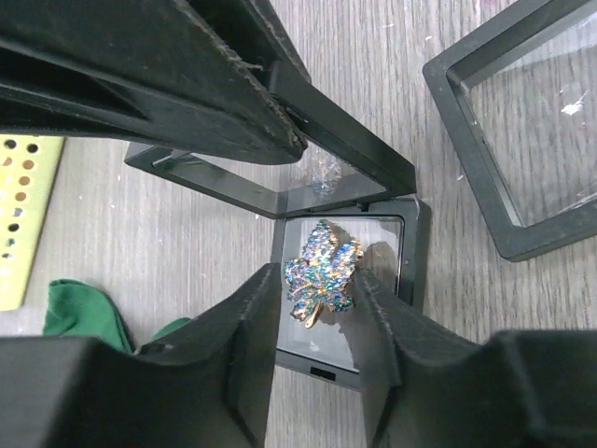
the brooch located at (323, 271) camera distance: 150 mm
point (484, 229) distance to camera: 132 mm
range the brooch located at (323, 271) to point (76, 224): 271 mm
